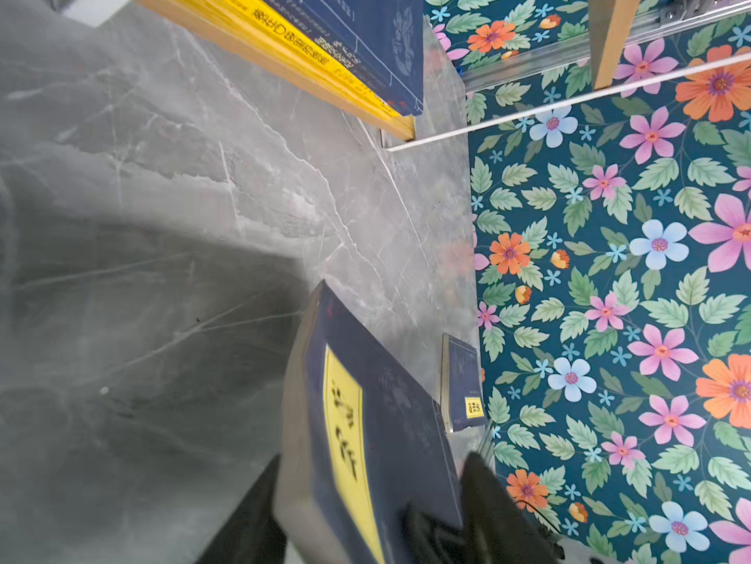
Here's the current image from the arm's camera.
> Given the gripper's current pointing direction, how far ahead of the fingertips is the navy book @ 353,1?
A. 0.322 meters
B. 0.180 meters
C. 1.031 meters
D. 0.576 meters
B
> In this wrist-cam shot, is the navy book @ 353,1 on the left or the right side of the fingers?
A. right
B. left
B
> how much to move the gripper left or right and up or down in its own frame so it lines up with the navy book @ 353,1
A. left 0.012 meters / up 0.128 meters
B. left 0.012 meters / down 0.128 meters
A
